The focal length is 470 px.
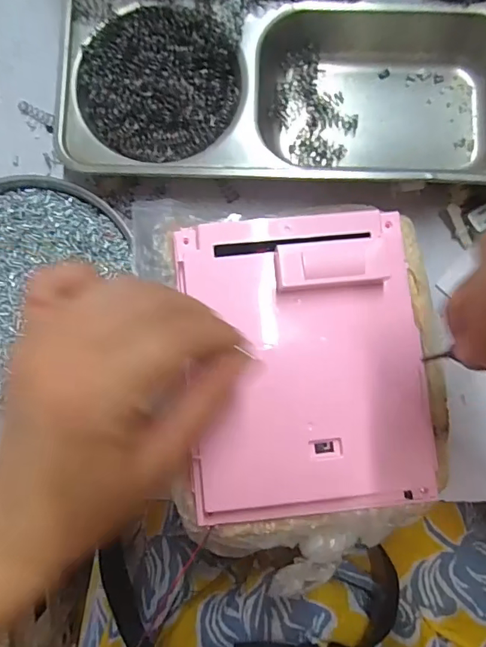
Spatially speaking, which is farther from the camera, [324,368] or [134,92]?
[134,92]

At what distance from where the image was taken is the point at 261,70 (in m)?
0.286

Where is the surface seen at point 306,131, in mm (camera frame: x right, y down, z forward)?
(41, -125, 304)

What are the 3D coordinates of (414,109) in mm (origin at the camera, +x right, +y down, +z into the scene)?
(114, -143, 311)

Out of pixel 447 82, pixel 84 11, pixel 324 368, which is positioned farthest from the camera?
pixel 447 82

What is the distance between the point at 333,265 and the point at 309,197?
89mm

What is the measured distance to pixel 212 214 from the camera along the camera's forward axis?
284 mm

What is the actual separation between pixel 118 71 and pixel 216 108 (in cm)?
6.2

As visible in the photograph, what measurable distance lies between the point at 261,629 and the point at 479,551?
6.82 inches

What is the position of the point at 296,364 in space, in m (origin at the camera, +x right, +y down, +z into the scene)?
(0.028, 0.022, 0.245)

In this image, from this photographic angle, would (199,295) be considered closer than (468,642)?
Yes

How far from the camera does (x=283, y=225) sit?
25.5 cm

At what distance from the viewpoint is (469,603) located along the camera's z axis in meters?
0.341

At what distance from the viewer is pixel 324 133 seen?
12.01 inches

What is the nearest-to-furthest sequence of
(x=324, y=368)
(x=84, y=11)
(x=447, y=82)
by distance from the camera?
(x=324, y=368)
(x=84, y=11)
(x=447, y=82)

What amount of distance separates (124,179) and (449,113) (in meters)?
0.218

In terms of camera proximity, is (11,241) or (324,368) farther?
(11,241)

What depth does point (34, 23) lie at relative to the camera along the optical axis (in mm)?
312

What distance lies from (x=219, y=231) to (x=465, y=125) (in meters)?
0.184

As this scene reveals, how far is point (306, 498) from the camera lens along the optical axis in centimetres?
24.4

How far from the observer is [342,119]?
307 mm

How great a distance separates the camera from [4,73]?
0.309 m
